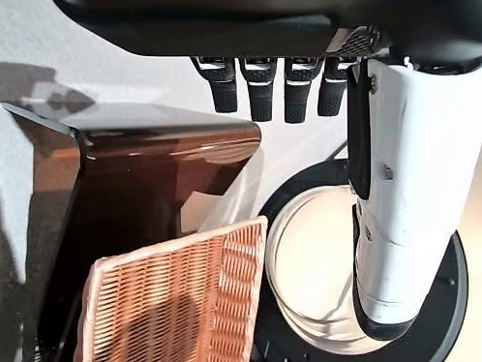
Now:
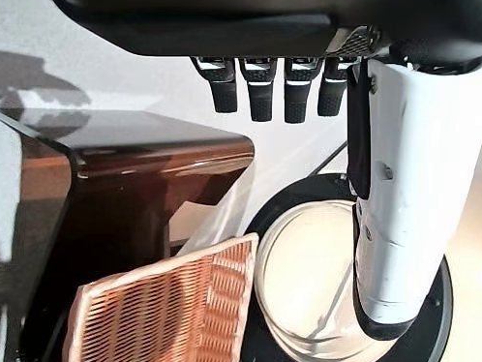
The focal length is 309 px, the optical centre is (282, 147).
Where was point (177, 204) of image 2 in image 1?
[187, 194]
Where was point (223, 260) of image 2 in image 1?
[233, 244]
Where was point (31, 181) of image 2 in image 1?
[43, 173]
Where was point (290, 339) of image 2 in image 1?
[304, 321]
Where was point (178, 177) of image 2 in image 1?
[186, 162]
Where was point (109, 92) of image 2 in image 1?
[117, 85]
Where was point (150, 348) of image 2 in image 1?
[164, 329]
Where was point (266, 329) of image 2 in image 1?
[279, 313]
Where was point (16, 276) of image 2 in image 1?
[33, 266]
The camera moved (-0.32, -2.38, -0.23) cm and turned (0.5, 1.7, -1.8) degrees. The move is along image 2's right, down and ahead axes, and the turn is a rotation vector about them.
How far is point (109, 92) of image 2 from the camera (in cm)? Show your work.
Match in image 1: (117, 85)
Lens distortion: small
Corrected for the turn = (117, 85) rotated by (-0.5, -1.7, 1.8) degrees = (107, 81)
Parallax in y = 81 - 92 = -11 px
Pixels from centre = 81 - 147 = -66 px
Depth = (focal length × move down - pixels from centre × move ahead) / parallax = (309 × (-2.38) - (-66) × (-0.23)) / (-11) = (-735.42 - 15.18) / (-11) = -750.6 / (-11) = 68.2 cm
